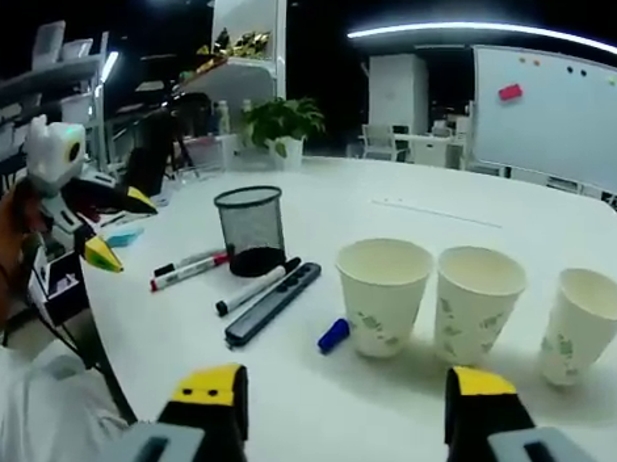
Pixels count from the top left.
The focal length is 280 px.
**Question:** If you flipped this picture across its vertical axis, on which side of the blue-capped marker at 339,332 would the red marker at 184,273 be: left or right?
**Answer:** Right.

**Question:** The red marker at 184,273 would end up on which side, right or left, if the picture were turned through 180°?
**Answer:** Right.

